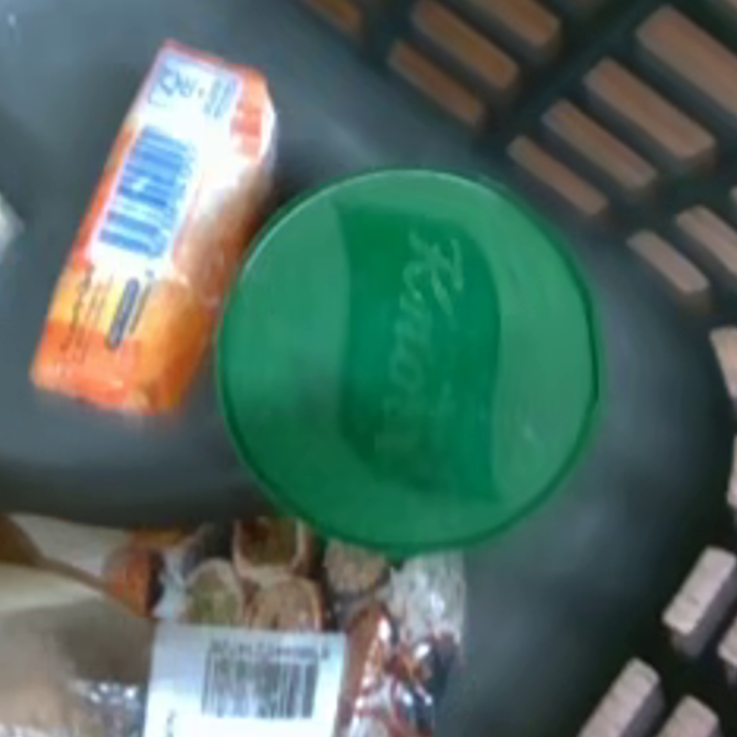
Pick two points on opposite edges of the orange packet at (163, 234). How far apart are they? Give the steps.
Real size: about 7.2 cm
Edges: (96, 403), (231, 67)
Size in the image = sqrt((231 - 96)^2 + (403 - 67)^2) = 362 px
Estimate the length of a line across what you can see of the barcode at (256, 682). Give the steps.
Real size: about 2.3 cm
Edges: (207, 679), (317, 687)
Size in the image = sqrt((317 - 207)^2 + (687 - 679)^2) = 110 px
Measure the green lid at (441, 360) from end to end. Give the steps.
Real size: about 6.3 cm
Edges: (218, 360), (599, 360)
Size in the image = 599 - 218 = 381 px
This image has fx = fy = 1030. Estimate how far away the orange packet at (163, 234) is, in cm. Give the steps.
Distance from the camera = focal length * real size / size in the image = 1030 * 7.2 / 362 = 20.5 cm
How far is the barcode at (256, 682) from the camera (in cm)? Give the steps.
Distance from the camera = focal length * real size / size in the image = 1030 * 2.3 / 110 = 21.5 cm
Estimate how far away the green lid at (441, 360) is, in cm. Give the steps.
Distance from the camera = focal length * real size / size in the image = 1030 * 6.3 / 381 = 17.0 cm
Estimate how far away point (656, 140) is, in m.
0.196
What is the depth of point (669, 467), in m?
0.247
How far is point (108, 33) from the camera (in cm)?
25.9
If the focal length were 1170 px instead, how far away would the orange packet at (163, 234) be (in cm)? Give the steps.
Distance from the camera = focal length * real size / size in the image = 1170 * 7.2 / 362 = 23.3 cm
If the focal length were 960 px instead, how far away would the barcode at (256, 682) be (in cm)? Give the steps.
Distance from the camera = focal length * real size / size in the image = 960 * 2.3 / 110 = 20.1 cm
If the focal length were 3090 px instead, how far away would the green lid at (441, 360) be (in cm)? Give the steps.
Distance from the camera = focal length * real size / size in the image = 3090 * 6.3 / 381 = 51.1 cm
